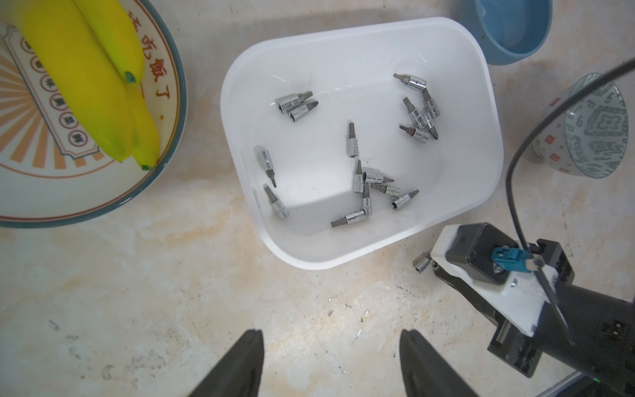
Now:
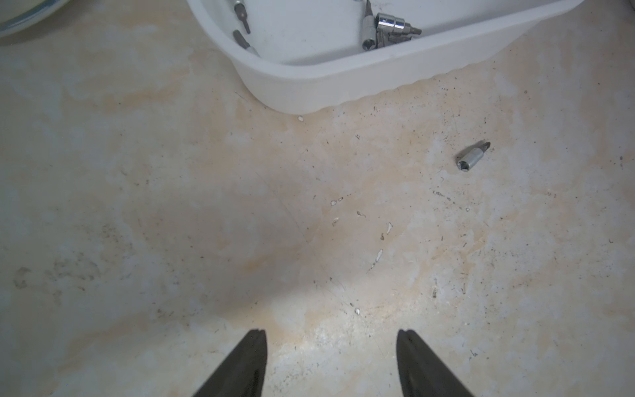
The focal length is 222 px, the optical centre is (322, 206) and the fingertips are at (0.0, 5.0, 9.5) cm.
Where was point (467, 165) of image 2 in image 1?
[418, 269]
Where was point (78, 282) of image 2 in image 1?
[149, 371]
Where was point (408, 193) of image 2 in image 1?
[380, 288]
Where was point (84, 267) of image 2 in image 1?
[153, 360]
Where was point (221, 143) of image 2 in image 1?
[253, 264]
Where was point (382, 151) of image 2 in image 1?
[364, 260]
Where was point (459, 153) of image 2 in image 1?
[415, 259]
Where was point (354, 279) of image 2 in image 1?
[342, 350]
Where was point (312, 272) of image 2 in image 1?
[314, 348]
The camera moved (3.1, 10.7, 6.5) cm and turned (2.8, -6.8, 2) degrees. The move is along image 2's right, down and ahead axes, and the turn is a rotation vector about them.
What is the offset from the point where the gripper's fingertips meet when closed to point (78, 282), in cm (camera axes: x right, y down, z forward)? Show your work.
In image 1: (149, 371)
Lens distortion: small
With the camera's turn undone = (149, 371) rotated by (-2.8, 6.8, -2) degrees = (188, 380)
Shift in x = 188 - 78 = 110 px
Pixels from centre = 188 - 322 = -134 px
Depth = (focal length * move right - pixels from centre * move ahead) / shift = (222 * 3.1 - (-134) * 6.5) / 110 = (688.2 - (-871)) / 110 = 1559.2 / 110 = 14.2 cm
Right of the camera: about -15.7 cm
Down from the camera: about 4.6 cm
From the fingertips = (right, down, depth) - fingertips = (-15.7, 4.6, 14.2) - (0.0, 5.0, 9.5) = (-15.7, -0.4, 4.7) cm
If I closed now, would that point be between the fingertips? no
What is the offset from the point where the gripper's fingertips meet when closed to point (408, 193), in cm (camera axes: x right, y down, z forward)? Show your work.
In image 1: (380, 288)
Lens distortion: small, but non-square pixels can throw off triangulation
Depth: about 17.4 cm
Right of the camera = (x - centre x) * depth / focal length = (408 - 322) * 17.4 / 222 = 6.7 cm
Down from the camera = (y - centre y) * depth / focal length = (193 - 206) * 17.4 / 222 = -1.0 cm
From the fingertips = (right, down, depth) - fingertips = (6.7, -1.0, 17.4) - (0.0, 5.0, 9.5) = (6.7, -6.0, 7.9) cm
If I closed now, would that point be between the fingertips? no
